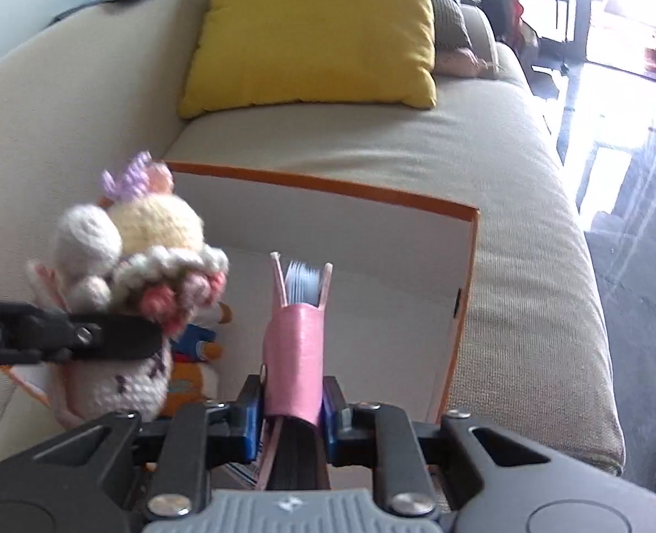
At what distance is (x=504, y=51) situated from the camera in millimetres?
868

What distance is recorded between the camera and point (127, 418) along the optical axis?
8.0 centimetres

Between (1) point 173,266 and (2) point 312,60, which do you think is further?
(2) point 312,60

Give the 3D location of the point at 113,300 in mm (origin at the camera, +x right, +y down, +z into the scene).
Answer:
(-88, 14, 154)

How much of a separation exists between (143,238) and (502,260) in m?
0.348

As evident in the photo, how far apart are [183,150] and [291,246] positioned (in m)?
0.366

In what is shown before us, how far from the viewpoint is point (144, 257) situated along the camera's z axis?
15.8 cm

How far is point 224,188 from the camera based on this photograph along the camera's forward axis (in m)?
0.330

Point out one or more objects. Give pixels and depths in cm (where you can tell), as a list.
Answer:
- pink notebook (296, 334)
- yellow cushion (315, 26): 61.7 cm
- beige sofa (520, 191): 47.1 cm

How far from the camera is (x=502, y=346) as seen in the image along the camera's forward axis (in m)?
0.337

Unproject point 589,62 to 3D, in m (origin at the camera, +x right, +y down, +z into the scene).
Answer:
(1.547, -1.194, 1.840)

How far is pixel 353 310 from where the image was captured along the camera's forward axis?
1.176 feet

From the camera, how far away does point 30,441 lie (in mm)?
309

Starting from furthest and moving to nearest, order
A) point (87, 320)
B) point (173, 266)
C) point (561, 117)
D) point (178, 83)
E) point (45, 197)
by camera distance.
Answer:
1. point (561, 117)
2. point (178, 83)
3. point (45, 197)
4. point (173, 266)
5. point (87, 320)

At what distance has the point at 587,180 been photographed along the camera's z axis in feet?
3.835

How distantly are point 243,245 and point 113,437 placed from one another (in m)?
0.337

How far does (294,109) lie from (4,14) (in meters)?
0.616

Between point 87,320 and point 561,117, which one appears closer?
point 87,320
